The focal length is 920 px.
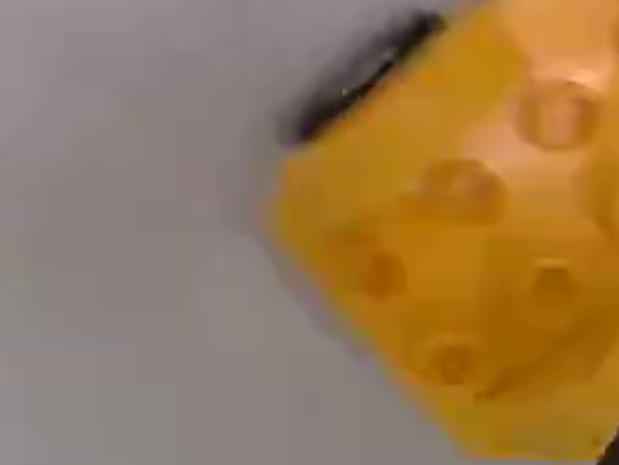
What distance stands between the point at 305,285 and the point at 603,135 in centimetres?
5.1

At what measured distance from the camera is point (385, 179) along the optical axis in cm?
12.0

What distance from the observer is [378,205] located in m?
0.125

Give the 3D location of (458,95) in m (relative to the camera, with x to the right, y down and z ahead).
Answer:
(0.018, -0.018, 0.120)

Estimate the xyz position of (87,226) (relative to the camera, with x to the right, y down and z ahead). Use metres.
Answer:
(-0.037, -0.001, 0.148)

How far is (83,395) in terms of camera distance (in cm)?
15.4

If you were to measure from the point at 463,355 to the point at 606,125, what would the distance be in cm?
3.6

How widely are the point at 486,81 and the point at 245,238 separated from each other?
0.157ft

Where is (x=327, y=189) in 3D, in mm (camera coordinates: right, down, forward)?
(2, -6, 123)

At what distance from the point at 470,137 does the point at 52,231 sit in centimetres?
6.9

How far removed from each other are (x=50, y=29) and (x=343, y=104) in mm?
48

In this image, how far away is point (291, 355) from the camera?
15.4cm

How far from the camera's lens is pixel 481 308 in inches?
5.13

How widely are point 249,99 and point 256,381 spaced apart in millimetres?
47

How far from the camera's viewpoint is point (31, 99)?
143 millimetres

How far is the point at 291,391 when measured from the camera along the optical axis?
155mm

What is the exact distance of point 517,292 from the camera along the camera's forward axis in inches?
5.09

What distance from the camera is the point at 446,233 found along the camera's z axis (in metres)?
0.128
